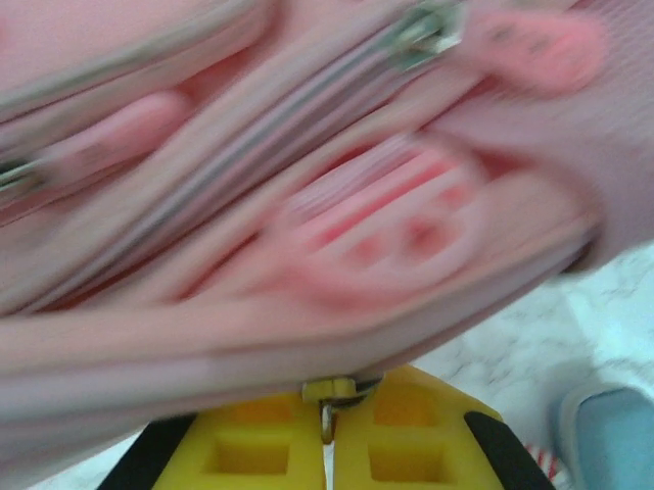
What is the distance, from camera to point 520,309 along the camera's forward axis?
0.292m

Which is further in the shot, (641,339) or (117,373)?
(641,339)

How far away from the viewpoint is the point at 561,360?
0.291 meters

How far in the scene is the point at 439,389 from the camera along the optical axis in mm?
70

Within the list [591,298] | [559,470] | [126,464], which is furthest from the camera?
[591,298]

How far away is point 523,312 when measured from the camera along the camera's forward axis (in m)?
0.292

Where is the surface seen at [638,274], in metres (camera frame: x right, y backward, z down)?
(0.270, -0.342, 0.027)

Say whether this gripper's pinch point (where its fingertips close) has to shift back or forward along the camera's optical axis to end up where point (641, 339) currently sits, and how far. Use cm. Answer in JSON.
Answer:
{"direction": "forward", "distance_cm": 22.7}

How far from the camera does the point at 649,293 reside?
0.340m

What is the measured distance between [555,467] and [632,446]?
2.19 inches

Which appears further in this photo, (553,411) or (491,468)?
(553,411)

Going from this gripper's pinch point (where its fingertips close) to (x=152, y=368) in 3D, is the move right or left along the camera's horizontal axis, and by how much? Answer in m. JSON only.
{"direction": "left", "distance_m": 0.025}

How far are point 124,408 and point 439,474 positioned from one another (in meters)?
0.046

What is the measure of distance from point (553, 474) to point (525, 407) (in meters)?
0.047

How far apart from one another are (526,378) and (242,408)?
27.3 centimetres

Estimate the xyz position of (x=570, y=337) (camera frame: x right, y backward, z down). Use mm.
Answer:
(185, -300, 71)

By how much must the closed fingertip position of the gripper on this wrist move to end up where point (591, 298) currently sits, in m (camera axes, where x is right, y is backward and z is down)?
(0.212, -0.222, 0.015)

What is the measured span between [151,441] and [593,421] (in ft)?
0.927

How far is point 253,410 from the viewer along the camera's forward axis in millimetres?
63

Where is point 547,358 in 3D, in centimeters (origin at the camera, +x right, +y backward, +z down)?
(16.1, -28.8, 8.4)

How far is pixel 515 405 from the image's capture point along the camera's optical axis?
0.269 metres

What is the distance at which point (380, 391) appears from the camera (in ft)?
0.228

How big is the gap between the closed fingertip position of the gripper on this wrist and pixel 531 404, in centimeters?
24.1

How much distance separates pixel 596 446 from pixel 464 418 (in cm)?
24.5

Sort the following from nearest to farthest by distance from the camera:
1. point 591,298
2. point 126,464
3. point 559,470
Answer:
1. point 126,464
2. point 559,470
3. point 591,298

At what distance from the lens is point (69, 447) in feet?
0.202
